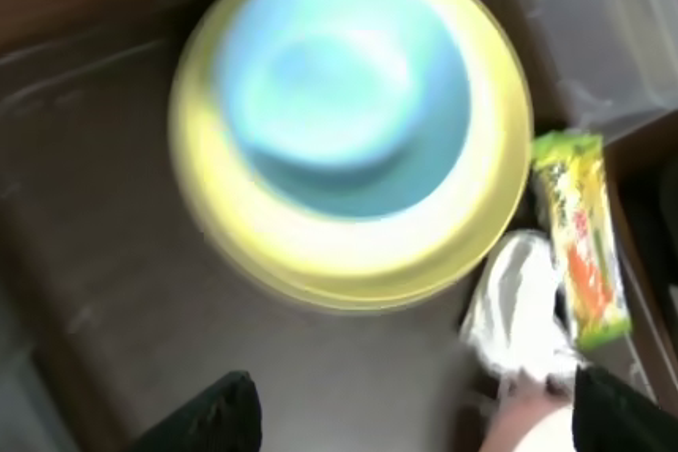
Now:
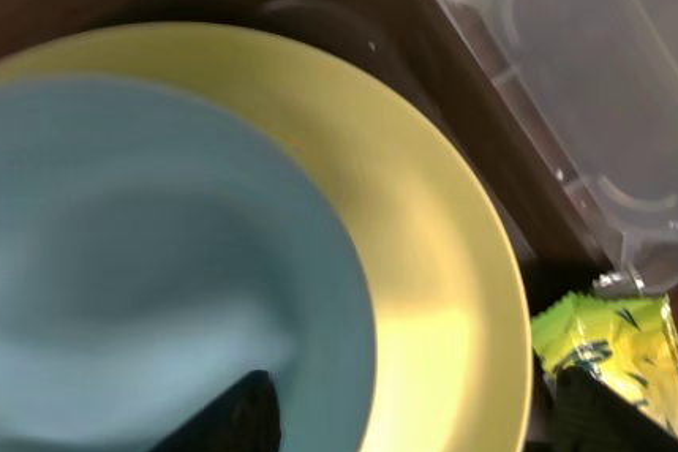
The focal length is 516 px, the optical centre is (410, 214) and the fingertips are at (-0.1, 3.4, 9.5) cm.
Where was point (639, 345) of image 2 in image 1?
[582, 165]
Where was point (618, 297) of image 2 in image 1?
[576, 136]
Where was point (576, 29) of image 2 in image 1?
out of view
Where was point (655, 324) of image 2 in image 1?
[591, 153]
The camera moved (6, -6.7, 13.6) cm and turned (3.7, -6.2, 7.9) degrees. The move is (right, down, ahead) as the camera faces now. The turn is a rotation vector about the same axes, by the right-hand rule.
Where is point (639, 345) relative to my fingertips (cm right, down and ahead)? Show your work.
Same point in image 1: (582, 165)
Lens distortion: small
With the camera's turn undone = (582, 165) rotated by (-3.7, 6.2, -7.9) degrees = (639, 169)
Disparity in y = 169 - 345 = -176 px
Pixels from centre = 169 - 214 = -45 px
Depth = (focal length * move down - pixels from centre * move ahead) / disparity = (516 * (-6.7) - (-45) * 13.6) / (-176) = (-3457.2 - (-612)) / (-176) = -2845.2 / (-176) = 16.2 cm
Right of the camera = (x - centre x) * depth / focal length = (639 - 410) * 16.2 / 516 = 7.2 cm
Down from the camera = (y - centre y) * depth / focal length = (345 - 214) * 16.2 / 516 = 4.1 cm
Offset = (right, down, depth) - fingertips = (7.2, 4.1, 16.2) - (-0.1, 3.4, 9.5) = (7.3, 0.7, 6.7) cm
Between the fingers? no
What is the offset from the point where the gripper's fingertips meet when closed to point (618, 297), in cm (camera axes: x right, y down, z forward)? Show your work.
Same point in image 1: (576, 136)
Lens distortion: small
With the camera's turn undone = (576, 136) rotated by (-3.7, 6.2, -7.9) degrees = (627, 141)
Disparity in y = 141 - 297 = -156 px
Pixels from centre = 141 - 214 = -73 px
Depth = (focal length * move down - pixels from centre * move ahead) / disparity = (516 * (-6.7) - (-73) * 13.6) / (-156) = (-3457.2 - (-992.8)) / (-156) = -2464.4 / (-156) = 15.8 cm
Right of the camera = (x - centre x) * depth / focal length = (618 - 410) * 15.8 / 516 = 6.4 cm
Down from the camera = (y - centre y) * depth / focal length = (297 - 214) * 15.8 / 516 = 2.5 cm
Offset = (right, down, depth) - fingertips = (6.4, 2.5, 15.8) - (-0.1, 3.4, 9.5) = (6.5, -0.9, 6.3) cm
Between the fingers? no
